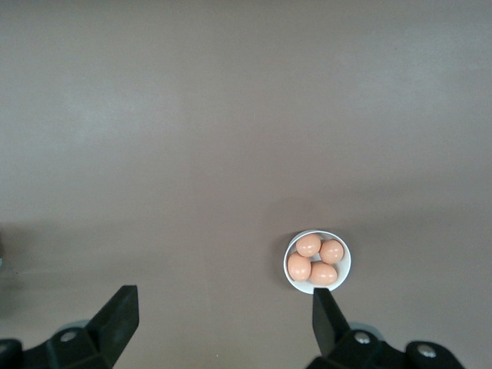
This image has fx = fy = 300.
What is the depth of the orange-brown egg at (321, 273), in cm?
52.8
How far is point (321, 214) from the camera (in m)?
0.554
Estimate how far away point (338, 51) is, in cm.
50.6
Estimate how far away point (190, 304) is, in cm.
58.5
